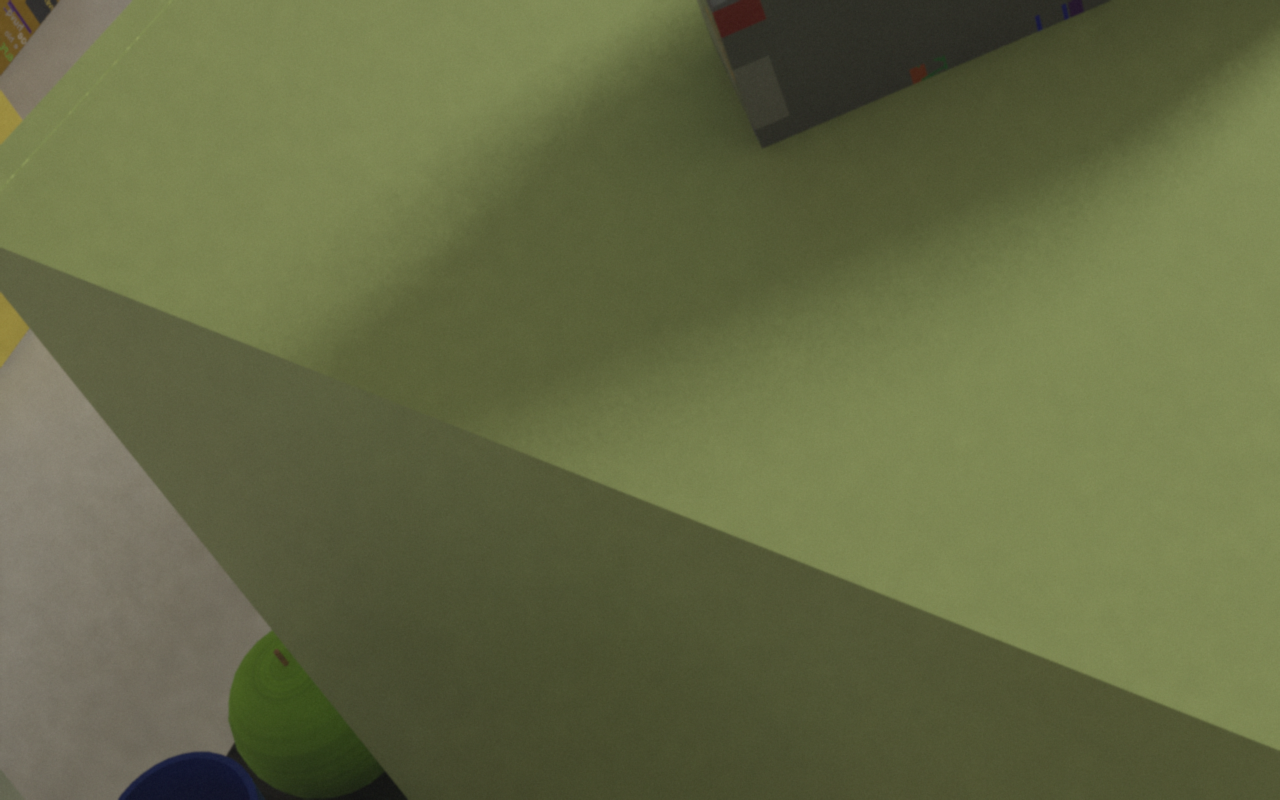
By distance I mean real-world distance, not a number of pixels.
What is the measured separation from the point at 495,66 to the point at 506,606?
0.462ft

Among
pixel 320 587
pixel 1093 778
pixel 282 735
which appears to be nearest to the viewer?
pixel 1093 778

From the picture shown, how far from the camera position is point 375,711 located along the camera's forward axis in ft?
2.520

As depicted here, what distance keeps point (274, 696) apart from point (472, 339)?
45.2 centimetres

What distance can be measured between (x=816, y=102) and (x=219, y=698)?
1.788 m

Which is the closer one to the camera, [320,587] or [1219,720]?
[1219,720]

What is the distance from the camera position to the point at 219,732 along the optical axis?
2185mm

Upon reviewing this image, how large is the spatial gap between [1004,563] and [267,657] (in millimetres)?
563

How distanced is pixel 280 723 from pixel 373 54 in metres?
0.415

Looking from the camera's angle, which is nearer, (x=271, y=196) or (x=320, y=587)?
(x=271, y=196)

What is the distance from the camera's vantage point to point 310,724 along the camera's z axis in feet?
3.047

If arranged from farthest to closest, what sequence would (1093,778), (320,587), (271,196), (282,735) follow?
(282,735)
(320,587)
(271,196)
(1093,778)

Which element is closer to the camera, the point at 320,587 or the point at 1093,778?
the point at 1093,778

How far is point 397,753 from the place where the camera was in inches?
31.52

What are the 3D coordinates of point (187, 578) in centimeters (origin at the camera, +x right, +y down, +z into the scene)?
(-47.0, 18.5, 231.9)

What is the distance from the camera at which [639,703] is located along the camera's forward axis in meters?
0.590

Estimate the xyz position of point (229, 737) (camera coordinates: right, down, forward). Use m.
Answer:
(-0.400, 0.329, 2.178)

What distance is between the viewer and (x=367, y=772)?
0.948m

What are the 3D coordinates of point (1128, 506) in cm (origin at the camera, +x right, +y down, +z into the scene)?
(9.6, 2.1, 43.8)

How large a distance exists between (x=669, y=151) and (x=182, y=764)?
1.461 ft

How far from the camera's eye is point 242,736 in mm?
943

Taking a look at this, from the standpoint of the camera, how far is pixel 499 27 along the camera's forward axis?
1.914ft

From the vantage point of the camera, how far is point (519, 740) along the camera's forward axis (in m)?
0.690
